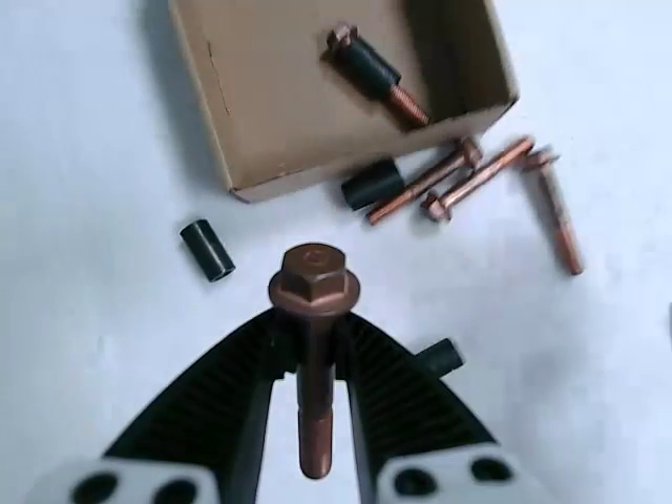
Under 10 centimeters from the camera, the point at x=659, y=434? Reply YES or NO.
NO.

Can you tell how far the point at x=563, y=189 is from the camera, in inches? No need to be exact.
12 inches.

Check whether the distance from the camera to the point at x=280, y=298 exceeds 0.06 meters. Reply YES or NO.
YES.

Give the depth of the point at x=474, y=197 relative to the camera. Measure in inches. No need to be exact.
12 inches.

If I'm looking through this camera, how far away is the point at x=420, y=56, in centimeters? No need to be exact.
31 centimeters.

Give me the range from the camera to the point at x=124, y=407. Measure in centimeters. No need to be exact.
29 centimeters.

